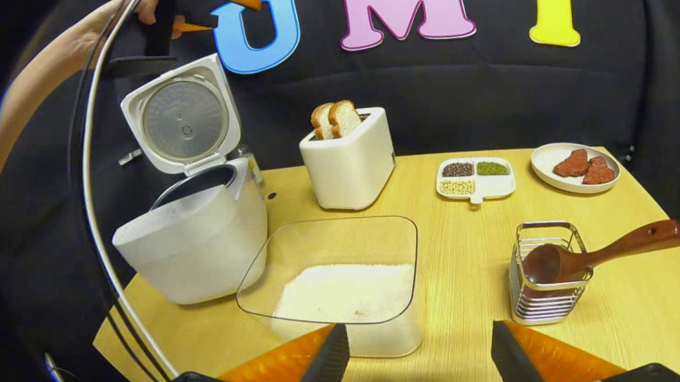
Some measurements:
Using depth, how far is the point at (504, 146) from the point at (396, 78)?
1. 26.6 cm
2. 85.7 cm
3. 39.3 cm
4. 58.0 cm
3.
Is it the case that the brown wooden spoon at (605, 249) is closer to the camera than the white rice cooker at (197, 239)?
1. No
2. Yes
2.
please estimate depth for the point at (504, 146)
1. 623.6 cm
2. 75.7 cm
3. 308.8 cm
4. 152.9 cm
2.
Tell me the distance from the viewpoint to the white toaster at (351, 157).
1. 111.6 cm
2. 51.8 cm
2.
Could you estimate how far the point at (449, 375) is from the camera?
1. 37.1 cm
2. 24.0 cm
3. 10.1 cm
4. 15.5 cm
2.
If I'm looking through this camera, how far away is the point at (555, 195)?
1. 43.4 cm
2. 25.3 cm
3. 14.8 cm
1.
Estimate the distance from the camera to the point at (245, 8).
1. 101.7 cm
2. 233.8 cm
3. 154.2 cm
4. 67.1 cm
4.
